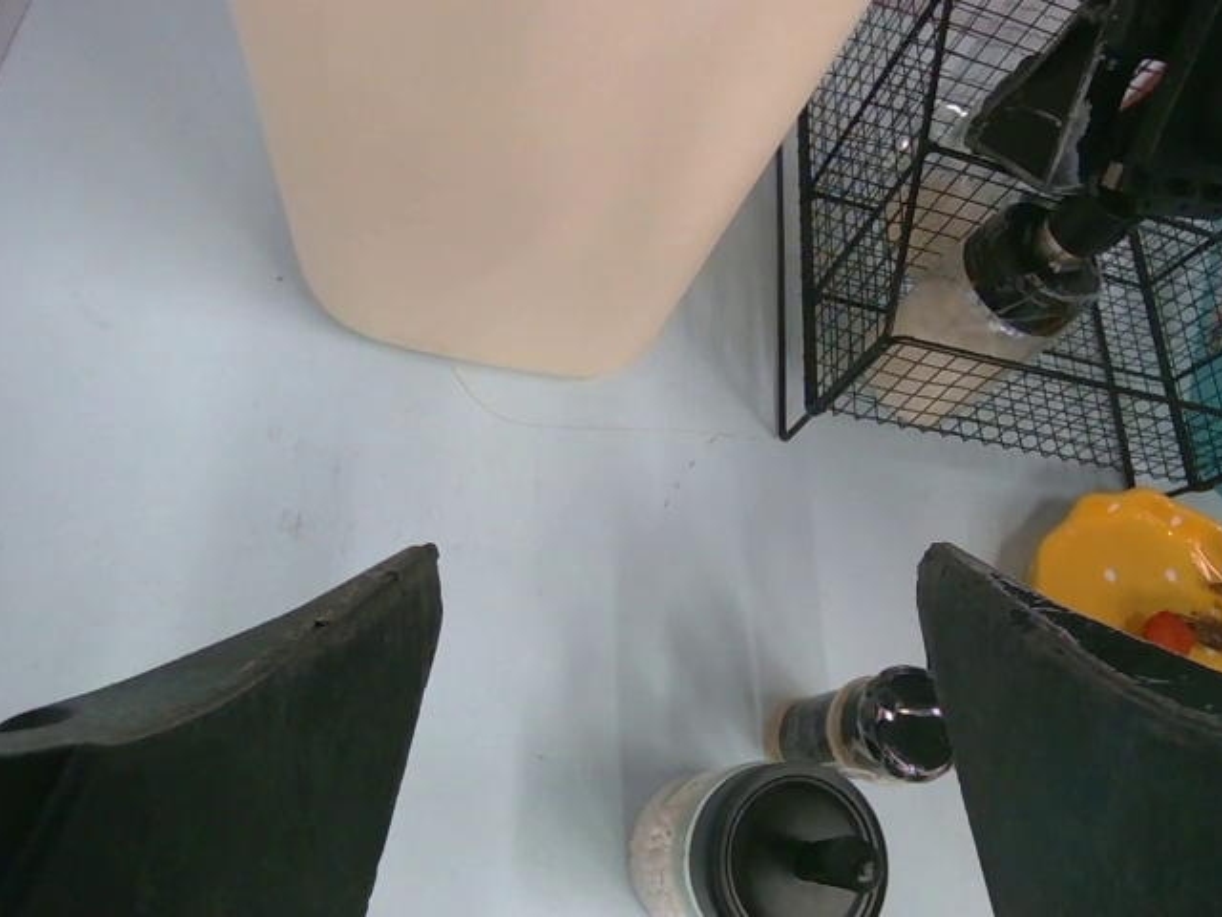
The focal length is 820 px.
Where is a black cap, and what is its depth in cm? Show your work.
Pixel: (789, 851)
Edge pixels: (694, 839), (883, 839)
Span in pixels = 883 - 694 = 189 px
Physical span ≈ 6.3 cm
Distance from the camera = focal length × physical span / span in pixels = 820 × 6.3 / 189 = 27.3 cm
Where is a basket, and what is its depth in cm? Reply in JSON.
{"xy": [1205, 377], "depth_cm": 51.9}
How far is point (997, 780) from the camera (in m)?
0.112
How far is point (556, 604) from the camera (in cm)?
38.0
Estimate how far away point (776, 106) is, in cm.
25.9
